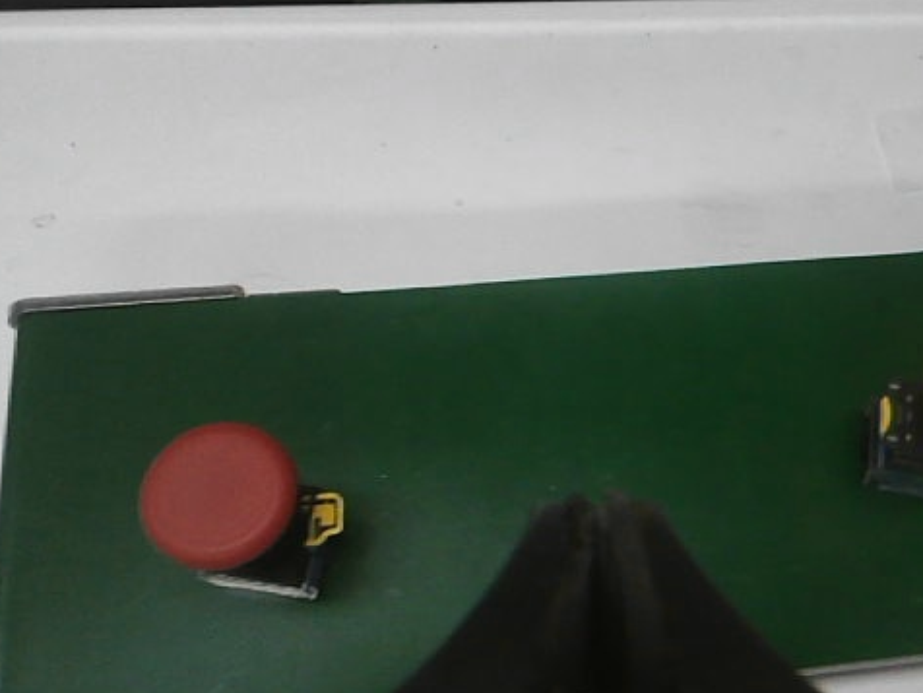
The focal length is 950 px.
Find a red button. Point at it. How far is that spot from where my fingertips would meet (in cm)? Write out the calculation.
Where the fingertips would meet: pixel (589, 623), depth ≈ 11.6 cm
Red button: pixel (218, 495), depth ≈ 26.6 cm
Ahead = object depth - fingertip depth = 26.6 - 11.6 = 15.0 cm
Right of the fingertips ≈ -10.3 cm
Down from the fingertips ≈ 0.7 cm
Distance = √(ahead² + right² + down²) = √(15.0² + (-10.3)² + 0.7²) = 18.2 cm
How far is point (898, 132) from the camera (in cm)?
48.9
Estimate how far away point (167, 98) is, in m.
0.457
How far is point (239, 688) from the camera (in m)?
0.296
